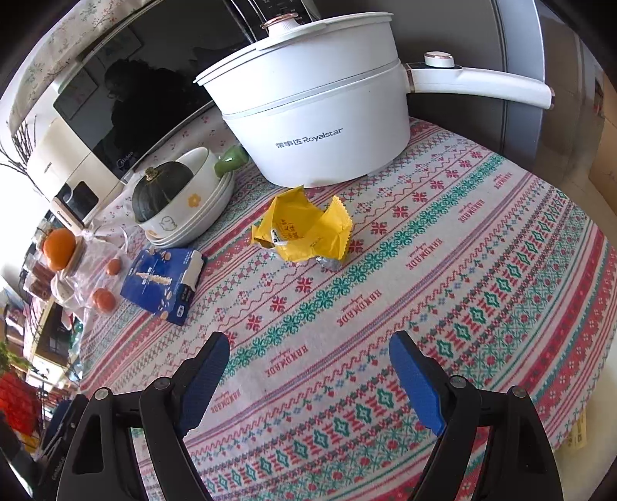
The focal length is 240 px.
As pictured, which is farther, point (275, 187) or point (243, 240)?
point (275, 187)

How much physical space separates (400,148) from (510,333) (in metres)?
0.219

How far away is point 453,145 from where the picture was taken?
23.2cm

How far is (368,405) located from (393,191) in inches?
7.87

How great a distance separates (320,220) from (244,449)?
0.211 meters

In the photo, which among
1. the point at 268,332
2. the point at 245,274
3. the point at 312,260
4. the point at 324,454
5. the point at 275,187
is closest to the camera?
the point at 324,454

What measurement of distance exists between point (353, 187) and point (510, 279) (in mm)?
185

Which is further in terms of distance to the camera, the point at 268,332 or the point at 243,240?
the point at 243,240

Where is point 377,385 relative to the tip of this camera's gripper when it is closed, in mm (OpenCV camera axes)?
(45, 42, 16)

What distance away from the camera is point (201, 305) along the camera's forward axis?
243mm

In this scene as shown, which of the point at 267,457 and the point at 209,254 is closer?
the point at 267,457

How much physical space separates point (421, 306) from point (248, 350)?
5.81 inches

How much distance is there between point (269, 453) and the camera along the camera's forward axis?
0.142 metres

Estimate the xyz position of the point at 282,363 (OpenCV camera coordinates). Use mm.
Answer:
(-22, 74, 179)

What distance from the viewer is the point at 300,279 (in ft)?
0.702

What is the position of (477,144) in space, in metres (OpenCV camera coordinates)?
(0.219, -0.166, 0.221)

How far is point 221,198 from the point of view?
0.288 m

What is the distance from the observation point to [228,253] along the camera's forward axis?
0.882 feet

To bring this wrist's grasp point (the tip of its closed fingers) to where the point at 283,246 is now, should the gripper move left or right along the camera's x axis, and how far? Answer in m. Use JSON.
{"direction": "left", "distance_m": 0.022}

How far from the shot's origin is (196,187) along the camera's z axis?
0.839ft

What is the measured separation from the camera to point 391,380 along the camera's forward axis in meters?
0.143

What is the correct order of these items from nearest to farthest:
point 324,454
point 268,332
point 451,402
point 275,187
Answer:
1. point 451,402
2. point 324,454
3. point 268,332
4. point 275,187

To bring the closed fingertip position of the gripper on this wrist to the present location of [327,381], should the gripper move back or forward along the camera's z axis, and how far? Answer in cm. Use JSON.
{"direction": "forward", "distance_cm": 3.0}

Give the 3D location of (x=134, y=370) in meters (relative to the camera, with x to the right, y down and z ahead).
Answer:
(-0.240, 0.135, 0.237)

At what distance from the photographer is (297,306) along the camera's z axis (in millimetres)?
201

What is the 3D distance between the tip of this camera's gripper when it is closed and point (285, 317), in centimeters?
7.4

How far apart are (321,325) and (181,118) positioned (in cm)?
40.0
